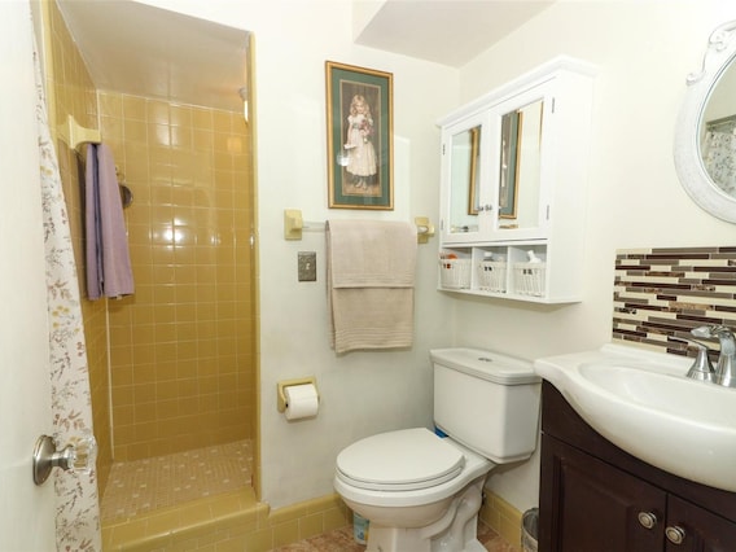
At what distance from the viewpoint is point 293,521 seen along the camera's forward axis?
67.4 inches

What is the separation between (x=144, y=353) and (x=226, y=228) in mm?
841

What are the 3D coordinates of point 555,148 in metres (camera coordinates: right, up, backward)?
(0.61, 0.42, -1.31)

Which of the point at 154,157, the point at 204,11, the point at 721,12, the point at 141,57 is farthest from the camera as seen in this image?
the point at 154,157

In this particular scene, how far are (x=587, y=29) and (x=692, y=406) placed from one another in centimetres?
122

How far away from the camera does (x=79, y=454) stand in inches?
28.2

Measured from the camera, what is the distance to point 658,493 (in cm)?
89

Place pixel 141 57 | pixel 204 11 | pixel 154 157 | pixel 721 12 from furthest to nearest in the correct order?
pixel 154 157 → pixel 141 57 → pixel 204 11 → pixel 721 12

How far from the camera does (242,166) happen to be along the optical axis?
2408 mm

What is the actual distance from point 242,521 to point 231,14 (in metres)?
2.01

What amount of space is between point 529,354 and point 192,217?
192 cm

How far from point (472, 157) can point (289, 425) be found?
1.38 m

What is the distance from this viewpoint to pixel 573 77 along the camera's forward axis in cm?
131

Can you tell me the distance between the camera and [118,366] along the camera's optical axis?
7.16ft

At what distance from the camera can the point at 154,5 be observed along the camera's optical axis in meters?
1.39

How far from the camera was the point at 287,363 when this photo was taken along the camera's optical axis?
1691 millimetres

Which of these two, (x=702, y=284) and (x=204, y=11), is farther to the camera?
(x=204, y=11)

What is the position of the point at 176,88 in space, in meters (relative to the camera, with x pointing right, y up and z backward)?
(-0.99, 0.97, -2.05)

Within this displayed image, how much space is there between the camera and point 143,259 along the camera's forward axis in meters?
2.20

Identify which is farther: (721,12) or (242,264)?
(242,264)

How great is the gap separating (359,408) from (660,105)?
5.16 feet

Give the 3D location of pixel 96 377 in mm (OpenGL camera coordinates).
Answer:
(-1270, -475, -1846)

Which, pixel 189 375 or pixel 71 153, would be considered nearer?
pixel 71 153
